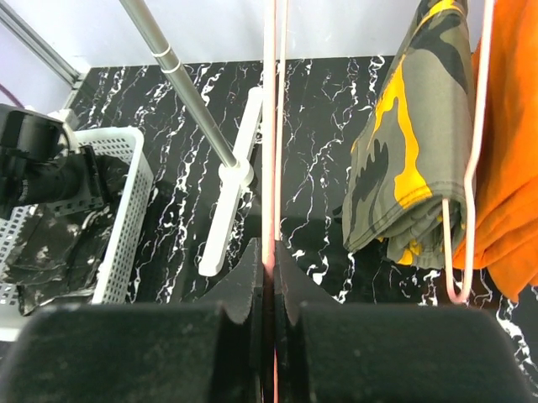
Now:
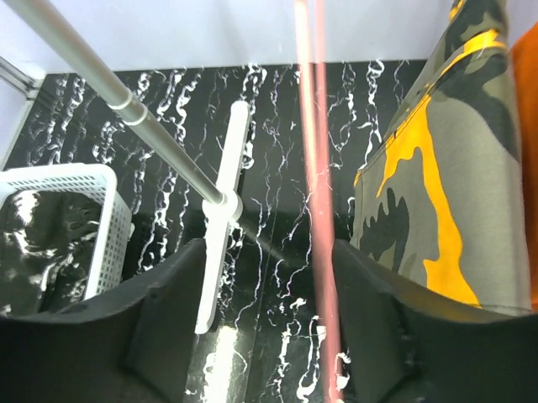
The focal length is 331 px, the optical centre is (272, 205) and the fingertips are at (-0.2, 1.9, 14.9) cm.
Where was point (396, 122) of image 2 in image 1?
[384, 86]
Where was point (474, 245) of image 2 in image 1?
[426, 145]
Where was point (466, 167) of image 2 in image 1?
[424, 93]
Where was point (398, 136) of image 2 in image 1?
[384, 97]
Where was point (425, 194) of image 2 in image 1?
[398, 128]
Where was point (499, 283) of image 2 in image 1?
[441, 166]
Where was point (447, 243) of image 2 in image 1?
[410, 156]
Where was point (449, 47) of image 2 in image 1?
[420, 15]
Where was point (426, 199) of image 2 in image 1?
[399, 132]
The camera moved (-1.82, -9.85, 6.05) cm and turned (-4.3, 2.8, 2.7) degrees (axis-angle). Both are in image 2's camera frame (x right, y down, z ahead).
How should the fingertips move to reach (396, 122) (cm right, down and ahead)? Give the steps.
In image 1: (384, 86)
Lens distortion: small
Without the rotation = (384, 86) rotated by (4.3, -2.8, -2.7) degrees = (363, 54)
Disparity in y = 54 - 122 = -68 px
Pixels from centre = 54 - 205 = -151 px
Depth = (focal length × move down - pixels from centre × move ahead) / disparity = (331 × (-9.85) - (-151) × 6.05) / (-68) = (-3260.35 - (-913.55)) / (-68) = -2346.8 / (-68) = 34.5 cm
Right of the camera ≈ 13.1 cm
Down from the camera ≈ -8.8 cm
Offset = (right, down, depth) - fingertips = (13.1, -8.8, 34.5) - (-0.2, 1.9, 14.9) = (13.3, -10.7, 19.6) cm
Is that point where the fingertips would close? no
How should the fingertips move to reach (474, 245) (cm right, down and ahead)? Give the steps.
In image 1: (426, 145)
Lens distortion: small
Without the rotation = (426, 145) rotated by (4.3, -2.8, -2.7) degrees = (406, 114)
Disparity in y = 114 - 245 = -131 px
Pixels from centre = 114 - 205 = -91 px
Depth = (focal length × move down - pixels from centre × move ahead) / disparity = (331 × (-9.85) - (-91) × 6.05) / (-131) = (-3260.35 - (-550.55)) / (-131) = -2709.8 / (-131) = 20.7 cm
Right of the camera ≈ 12.8 cm
Down from the camera ≈ 2.6 cm
Offset = (right, down, depth) - fingertips = (12.8, 2.6, 20.7) - (-0.2, 1.9, 14.9) = (13.0, 0.7, 5.8) cm
Is that point where the fingertips would close? no
